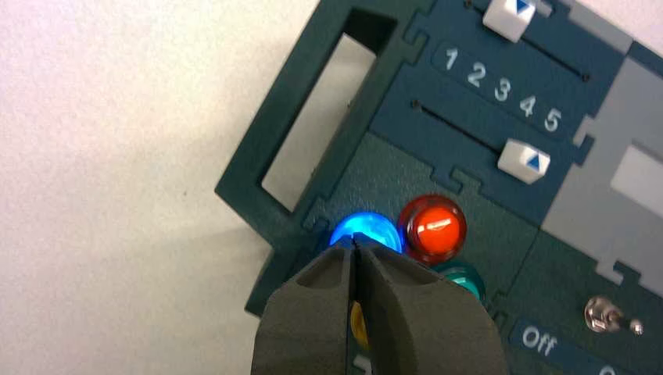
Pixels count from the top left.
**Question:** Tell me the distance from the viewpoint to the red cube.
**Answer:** I don't see any red cube in this image.

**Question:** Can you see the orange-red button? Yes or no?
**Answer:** Yes

